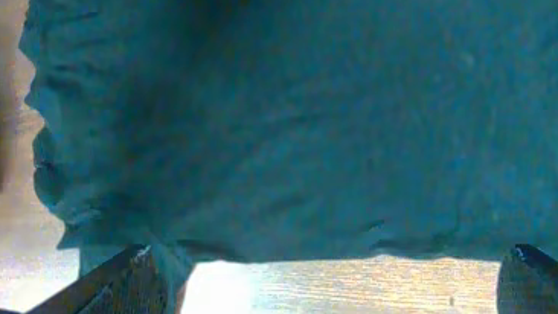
the whole T-shirt located at (348, 46) sideways correction = 1.4 cm right.
distance from camera to the whole T-shirt located at (348, 46) = 39.0 cm.
